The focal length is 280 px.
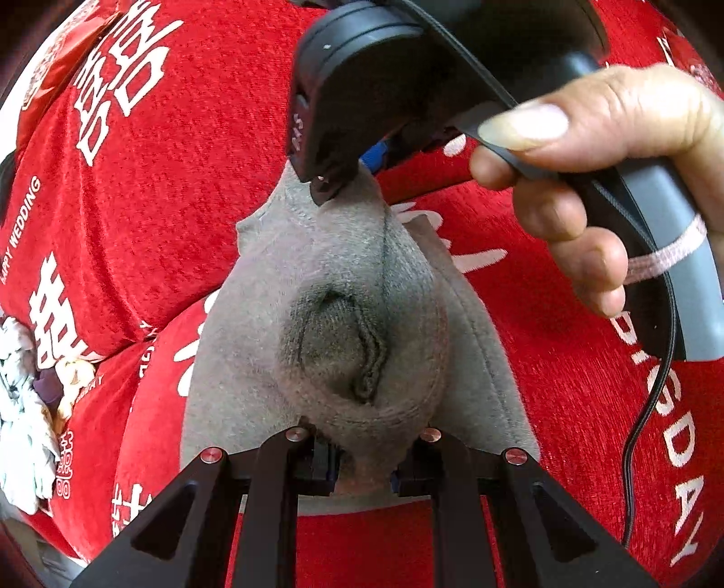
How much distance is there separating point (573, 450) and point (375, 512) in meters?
0.112

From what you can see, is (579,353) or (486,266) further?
(486,266)

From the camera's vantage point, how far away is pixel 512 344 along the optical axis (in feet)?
0.520

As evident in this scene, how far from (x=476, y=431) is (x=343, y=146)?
138mm

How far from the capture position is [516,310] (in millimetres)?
173

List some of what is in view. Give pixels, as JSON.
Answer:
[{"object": "grey knitted garment", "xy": [344, 317]}, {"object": "black cable", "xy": [652, 407]}]

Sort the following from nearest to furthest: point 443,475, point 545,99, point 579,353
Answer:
point 545,99
point 443,475
point 579,353

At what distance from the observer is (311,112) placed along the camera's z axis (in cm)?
6.5

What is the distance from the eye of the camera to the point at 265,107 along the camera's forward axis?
219mm

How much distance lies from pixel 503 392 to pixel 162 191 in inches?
15.08

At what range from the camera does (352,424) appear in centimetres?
7.9

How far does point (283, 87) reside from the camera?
0.209 m

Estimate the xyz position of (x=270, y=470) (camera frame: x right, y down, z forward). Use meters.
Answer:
(-0.025, 0.043, 0.062)

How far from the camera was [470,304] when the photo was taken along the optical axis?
15.5cm

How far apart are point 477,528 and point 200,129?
1.193 feet

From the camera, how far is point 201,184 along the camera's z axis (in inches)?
9.97

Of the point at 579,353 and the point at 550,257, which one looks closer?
the point at 579,353

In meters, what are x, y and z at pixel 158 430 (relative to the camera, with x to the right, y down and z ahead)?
(-0.231, 0.138, 0.228)
